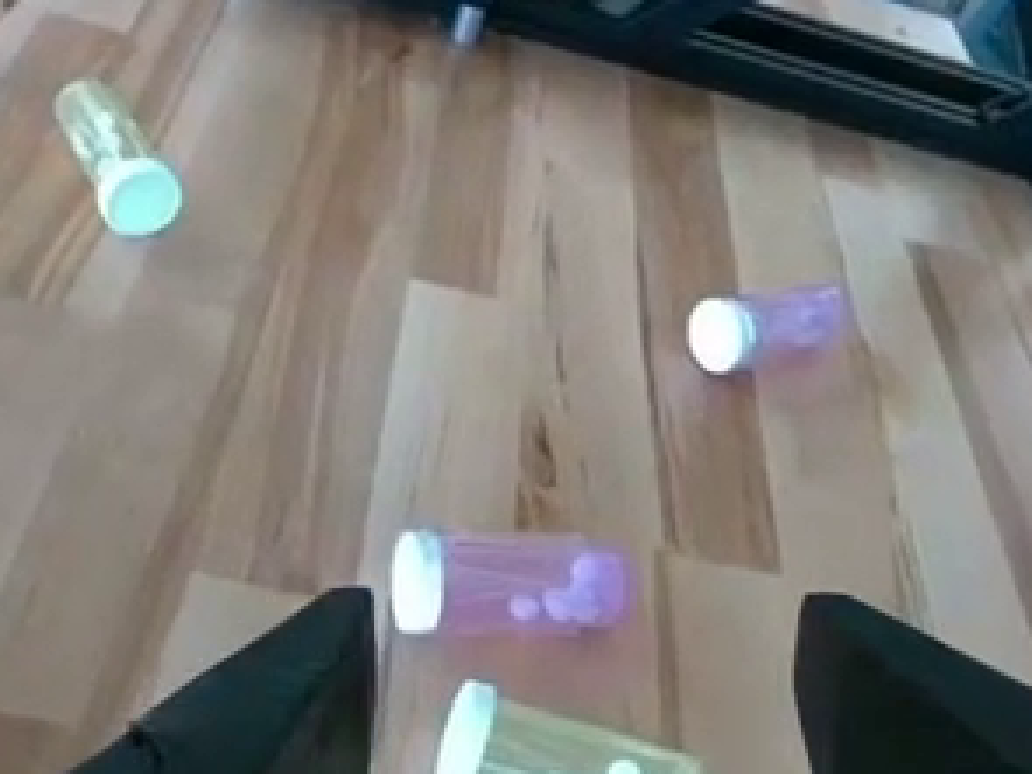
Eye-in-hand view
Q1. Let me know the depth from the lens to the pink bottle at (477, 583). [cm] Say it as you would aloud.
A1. thirty centimetres

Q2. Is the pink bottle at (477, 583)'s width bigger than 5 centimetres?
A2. no

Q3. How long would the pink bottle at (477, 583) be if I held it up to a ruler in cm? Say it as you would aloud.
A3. seven centimetres

